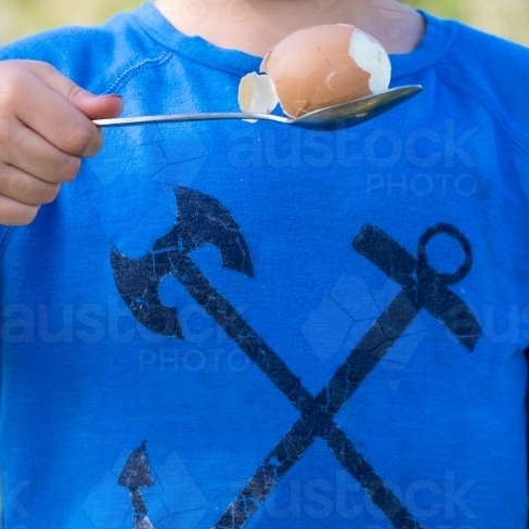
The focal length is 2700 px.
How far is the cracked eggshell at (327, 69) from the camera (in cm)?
98.6
